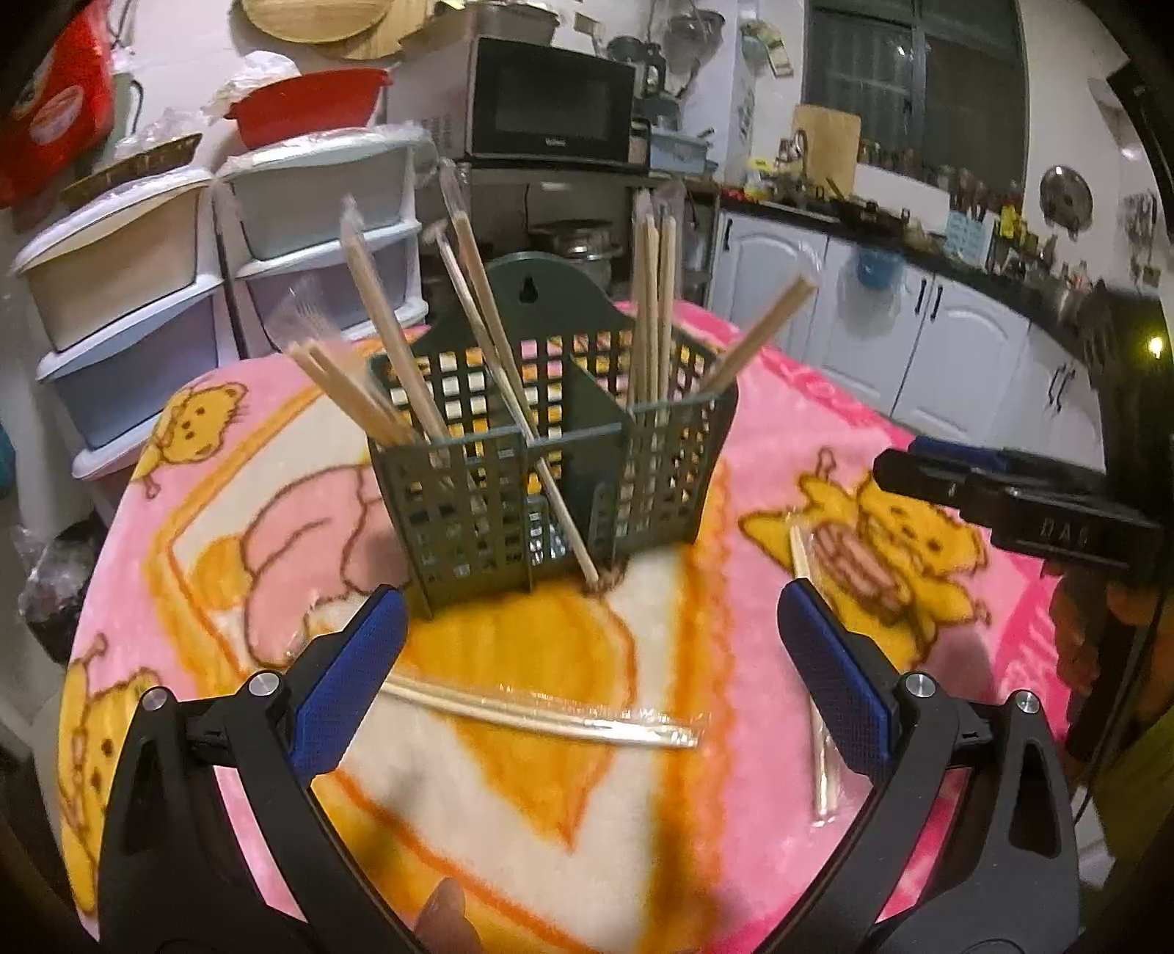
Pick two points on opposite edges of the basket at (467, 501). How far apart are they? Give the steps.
True size ≈ 16.7 cm
Opposite edges: (506, 258), (591, 555)
Size in the image = sqrt((591 - 506)^2 + (555 - 258)^2) = 309 px
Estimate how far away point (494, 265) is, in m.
0.210
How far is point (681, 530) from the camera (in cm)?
27.8
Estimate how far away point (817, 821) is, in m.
0.138
